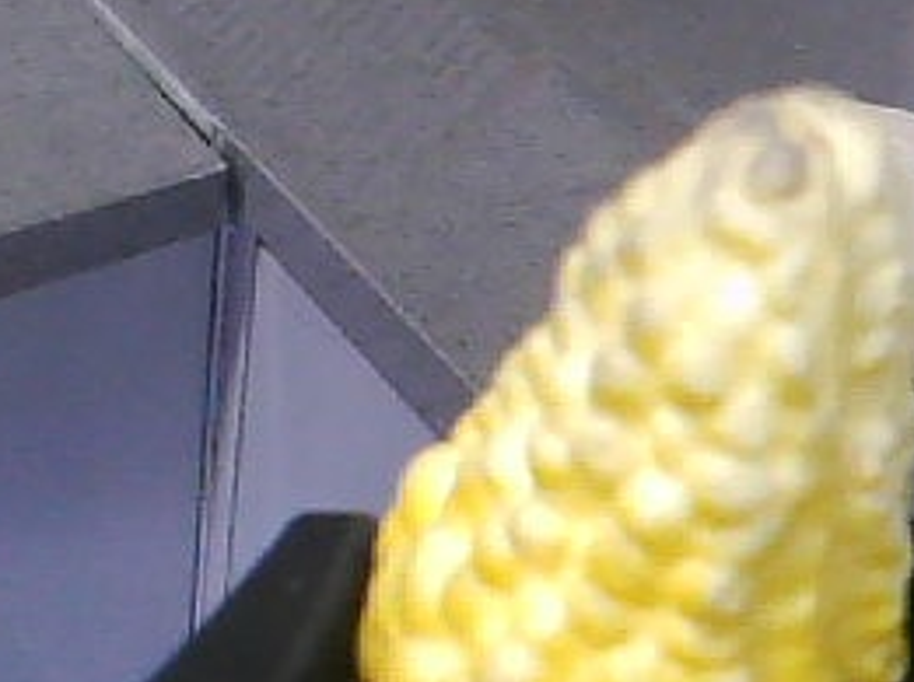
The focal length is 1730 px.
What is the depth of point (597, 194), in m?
0.85
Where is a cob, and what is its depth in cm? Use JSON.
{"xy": [632, 641], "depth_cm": 9.5}
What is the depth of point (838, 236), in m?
0.10
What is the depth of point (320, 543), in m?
0.11
